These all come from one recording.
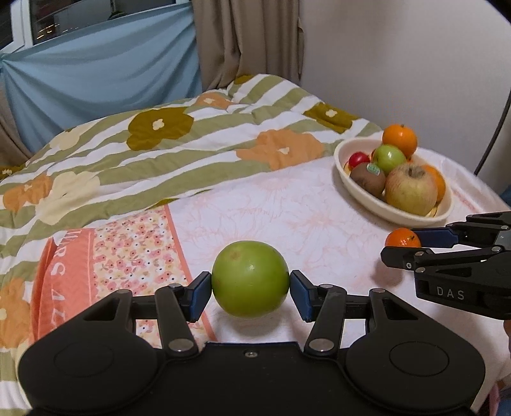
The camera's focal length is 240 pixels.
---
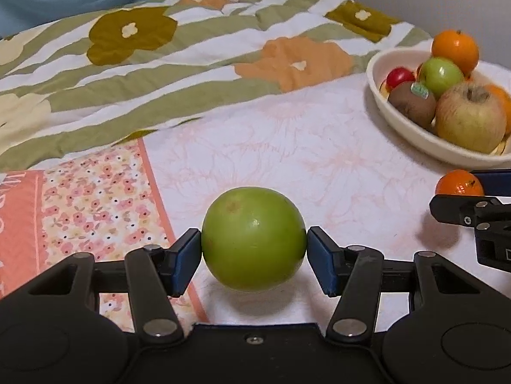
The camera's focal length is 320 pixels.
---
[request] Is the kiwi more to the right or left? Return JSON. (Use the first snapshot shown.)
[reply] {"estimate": "right"}
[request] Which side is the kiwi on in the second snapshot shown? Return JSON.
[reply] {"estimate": "right"}
